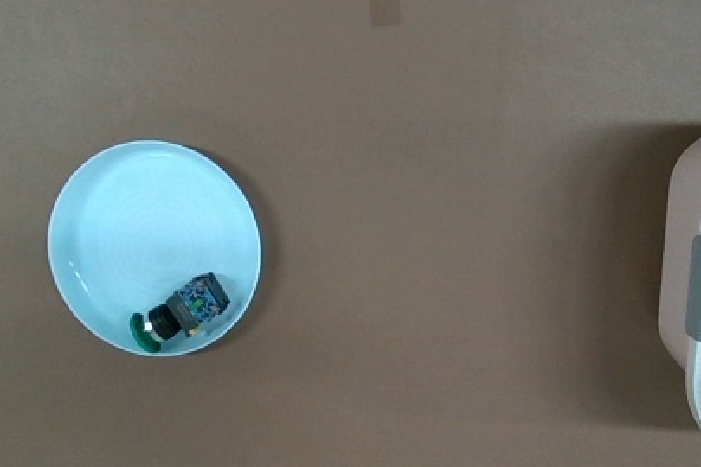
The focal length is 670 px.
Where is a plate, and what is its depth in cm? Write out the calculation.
Location: (147, 217)
Edge pixels: (49, 249), (260, 249)
Size in pixels = 260 - 49 = 211 px
True size ≈ 18.6 cm
Distance from the camera = focal length · true size / size in pixels = 670 · 18.6 / 211 = 59.1 cm
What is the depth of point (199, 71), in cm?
56.3
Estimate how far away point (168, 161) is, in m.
0.572
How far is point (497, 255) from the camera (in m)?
0.562
